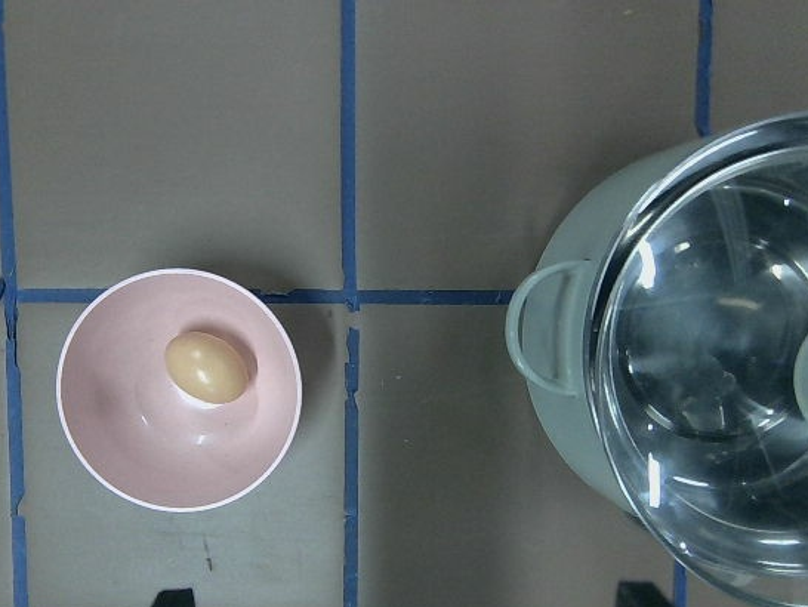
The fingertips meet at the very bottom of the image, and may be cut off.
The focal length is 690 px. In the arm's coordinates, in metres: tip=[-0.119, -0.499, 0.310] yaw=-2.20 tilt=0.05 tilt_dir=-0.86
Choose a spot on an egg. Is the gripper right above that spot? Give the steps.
Egg: at (203, 363)
Going straight down, the gripper lands at: (363, 407)
Offset right in the image ≈ -0.104 m
Offset up in the image ≈ 0.036 m
Image right, in the arm's axes = (cos(yaw), sin(yaw)) = (cos(-2.20), sin(-2.20)) = (-0.589, -0.808)
Image up, in the arm's axes = (-sin(yaw), cos(yaw)) = (0.808, -0.589)
Move = offset right × image right + offset up × image up = -0.104 × (-0.589, -0.808) + 0.036 × (0.808, -0.589) = (0.090, 0.063) m
New position = tip + move = (-0.119, -0.499) + (0.090, 0.063) = (-0.029, -0.436) m
Length of the move = √(0.090² + 0.063²) = 0.110 m
Lined up (within 0.02 m)? 0.110 ≥ 0.02, so no
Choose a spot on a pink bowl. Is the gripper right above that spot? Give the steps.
Pink bowl: at (167, 452)
Going straight down, the gripper lands at: (363, 407)
Offset right in the image ≈ -0.134 m
Offset up in the image ≈ -0.025 m
Image right, in the arm's axes = (cos(yaw), sin(yaw)) = (cos(-2.20), sin(-2.20)) = (-0.589, -0.808)
Image up, in the arm's axes = (-sin(yaw), cos(yaw)) = (0.808, -0.589)
Move = offset right × image right + offset up × image up = -0.134 × (-0.589, -0.808) + (-0.025) × (0.808, -0.589) = (0.059, 0.123) m
New position = tip + move = (-0.119, -0.499) + (0.059, 0.123) = (-0.060, -0.376) m
Length of the move = √(0.059² + 0.123²) = 0.136 m
Lined up (within 0.02 m)? 0.136 ≥ 0.02, so no
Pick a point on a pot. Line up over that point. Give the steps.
Pot: at (660, 332)
Going straight down, the gripper lands at: (363, 407)
Offset right in the image ≈ 0.193 m
Offset up in the image ≈ 0.050 m
Image right, in the arm's axes = (cos(yaw), sin(yaw)) = (cos(-2.20), sin(-2.20)) = (-0.589, -0.808)
Image up, in the arm's axes = (-sin(yaw), cos(yaw)) = (0.808, -0.589)
Move = offset right × image right + offset up × image up = 0.193 × (-0.589, -0.808) + 0.050 × (0.808, -0.589) = (-0.073, -0.185) m
New position = tip + move = (-0.119, -0.499) + (-0.073, -0.185) = (-0.192, -0.684) m
Length of the move = √((-0.073)² + (-0.185)²) = 0.199 m
Lined up to begin with (within 0.02 m)? 0.199 ≥ 0.02, so no
